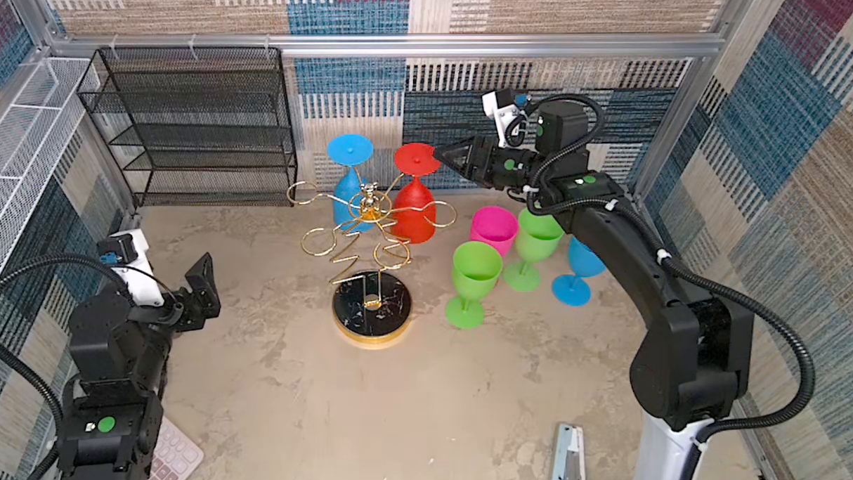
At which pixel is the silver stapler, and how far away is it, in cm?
(570, 443), 84.6 cm
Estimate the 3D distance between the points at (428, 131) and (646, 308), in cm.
68.4
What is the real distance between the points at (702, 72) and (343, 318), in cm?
81.9
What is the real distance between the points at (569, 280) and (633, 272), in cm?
48.1
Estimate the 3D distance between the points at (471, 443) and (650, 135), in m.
0.771
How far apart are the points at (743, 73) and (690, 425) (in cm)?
68.6
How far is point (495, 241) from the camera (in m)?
0.928
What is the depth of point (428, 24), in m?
0.957
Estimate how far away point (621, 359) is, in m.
0.967
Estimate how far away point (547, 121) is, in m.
0.702
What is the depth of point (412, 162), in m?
0.856
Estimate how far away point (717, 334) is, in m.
0.555
